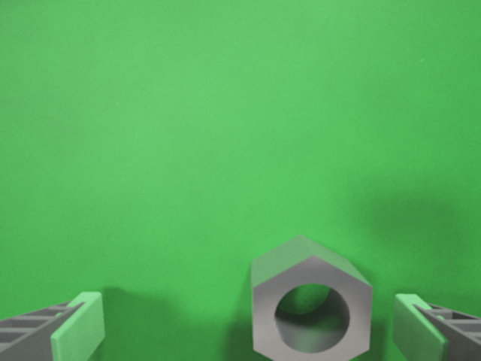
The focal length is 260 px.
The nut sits 9.7 cm from the camera.
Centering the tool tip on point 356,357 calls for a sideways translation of 4.7 cm right.
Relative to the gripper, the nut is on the right.
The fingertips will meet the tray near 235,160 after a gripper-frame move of 0.4 cm left, 5.9 cm up and 0.8 cm forward.
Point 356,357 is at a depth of 10.9 cm.
